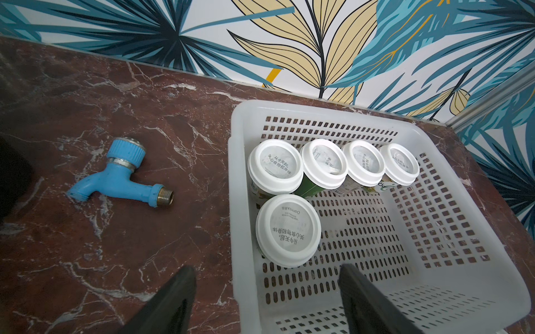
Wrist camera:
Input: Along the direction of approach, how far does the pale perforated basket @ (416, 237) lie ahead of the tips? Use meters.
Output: 0.171 meters.
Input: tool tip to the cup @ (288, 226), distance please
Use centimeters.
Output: 11.4 centimeters.
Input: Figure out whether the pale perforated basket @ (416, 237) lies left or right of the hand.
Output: Right.
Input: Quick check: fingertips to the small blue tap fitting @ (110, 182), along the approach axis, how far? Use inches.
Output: 5.1 inches.
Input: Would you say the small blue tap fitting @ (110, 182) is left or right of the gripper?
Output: Left.
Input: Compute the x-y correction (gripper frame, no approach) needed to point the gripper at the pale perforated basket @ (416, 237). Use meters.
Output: 0.256 meters right and 0.158 meters down.
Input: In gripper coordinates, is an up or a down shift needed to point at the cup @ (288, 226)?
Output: Down.
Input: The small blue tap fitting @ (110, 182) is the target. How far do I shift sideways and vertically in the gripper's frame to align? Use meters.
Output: 0.188 meters left and 0.030 meters down.
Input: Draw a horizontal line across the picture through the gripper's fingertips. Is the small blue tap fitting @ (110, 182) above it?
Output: Yes.
